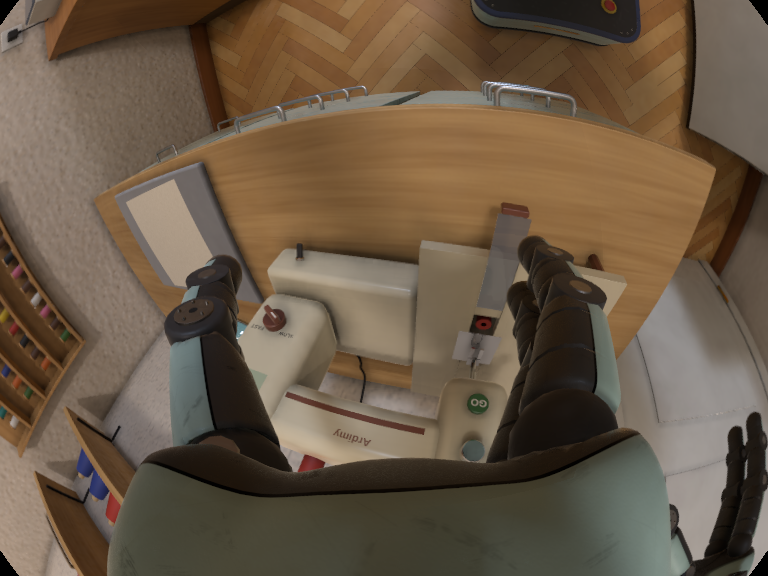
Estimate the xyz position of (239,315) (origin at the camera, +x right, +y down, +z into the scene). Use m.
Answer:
(-0.377, 0.072, 0.664)

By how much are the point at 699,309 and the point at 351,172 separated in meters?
1.348

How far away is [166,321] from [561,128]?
34.5cm

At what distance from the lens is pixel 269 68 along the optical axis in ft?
2.823

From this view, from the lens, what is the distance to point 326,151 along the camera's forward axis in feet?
1.023

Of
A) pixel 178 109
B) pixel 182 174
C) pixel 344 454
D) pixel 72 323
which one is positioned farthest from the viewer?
pixel 178 109

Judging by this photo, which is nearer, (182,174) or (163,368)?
(182,174)

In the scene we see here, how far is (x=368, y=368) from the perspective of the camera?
0.649m

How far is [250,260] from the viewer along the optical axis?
495 mm

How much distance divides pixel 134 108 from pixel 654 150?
140.9cm

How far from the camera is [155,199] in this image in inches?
16.88

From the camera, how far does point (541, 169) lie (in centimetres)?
25.5

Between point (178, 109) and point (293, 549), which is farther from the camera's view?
point (178, 109)

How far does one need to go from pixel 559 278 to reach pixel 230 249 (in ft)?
1.700

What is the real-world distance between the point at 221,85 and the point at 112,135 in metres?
0.605

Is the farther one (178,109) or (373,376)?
(178,109)

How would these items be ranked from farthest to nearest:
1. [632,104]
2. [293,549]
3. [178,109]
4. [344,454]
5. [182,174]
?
[178,109], [632,104], [182,174], [344,454], [293,549]

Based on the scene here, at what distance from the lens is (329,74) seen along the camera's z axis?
853mm

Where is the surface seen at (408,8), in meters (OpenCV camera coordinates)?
(0.084, -0.956, 0.615)

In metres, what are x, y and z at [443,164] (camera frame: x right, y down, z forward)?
(0.066, -0.138, 0.288)

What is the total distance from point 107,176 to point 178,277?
1.833 feet

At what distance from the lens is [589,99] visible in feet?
2.111

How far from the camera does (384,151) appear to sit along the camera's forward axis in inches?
11.62
